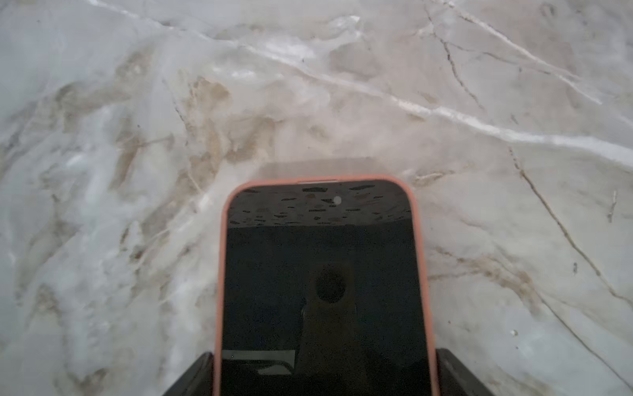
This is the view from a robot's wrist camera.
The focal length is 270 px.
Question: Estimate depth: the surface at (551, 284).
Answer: 10.0 centimetres.

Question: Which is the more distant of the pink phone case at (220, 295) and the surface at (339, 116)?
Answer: The surface at (339, 116).

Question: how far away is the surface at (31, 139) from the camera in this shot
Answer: 13.0 centimetres.

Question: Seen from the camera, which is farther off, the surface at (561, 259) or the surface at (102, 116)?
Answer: The surface at (102, 116).

